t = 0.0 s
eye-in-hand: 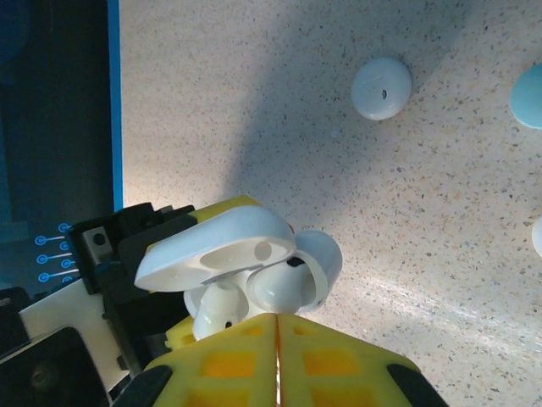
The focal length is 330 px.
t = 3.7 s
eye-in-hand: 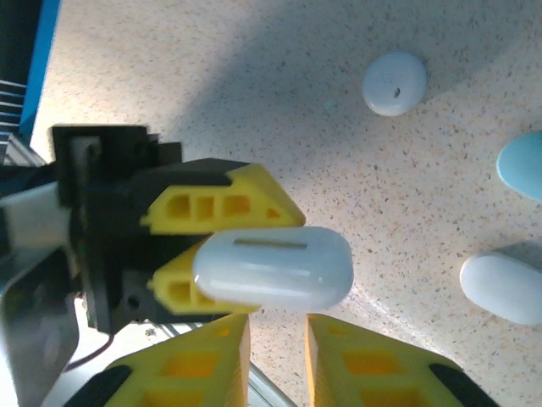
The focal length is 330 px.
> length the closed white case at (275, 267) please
0.058 m
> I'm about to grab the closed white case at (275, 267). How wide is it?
0.028 m
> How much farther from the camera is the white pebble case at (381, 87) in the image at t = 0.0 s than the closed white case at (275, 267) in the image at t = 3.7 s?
0.151 m
